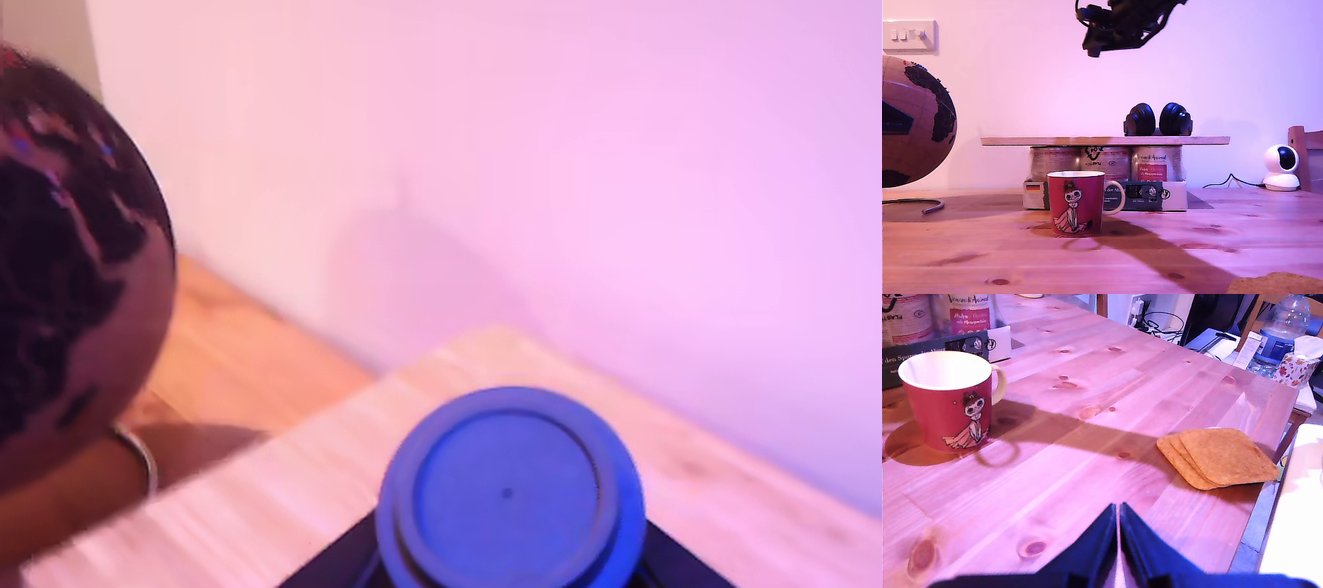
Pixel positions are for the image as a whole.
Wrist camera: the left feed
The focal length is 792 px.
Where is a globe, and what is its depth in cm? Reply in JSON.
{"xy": [18, 263], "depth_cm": 34.6}
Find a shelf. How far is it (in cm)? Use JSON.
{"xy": [759, 543], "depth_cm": 35.3}
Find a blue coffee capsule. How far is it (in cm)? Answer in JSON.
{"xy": [510, 517], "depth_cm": 10.2}
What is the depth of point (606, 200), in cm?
46.1
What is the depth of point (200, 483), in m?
0.350
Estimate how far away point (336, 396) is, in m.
0.639
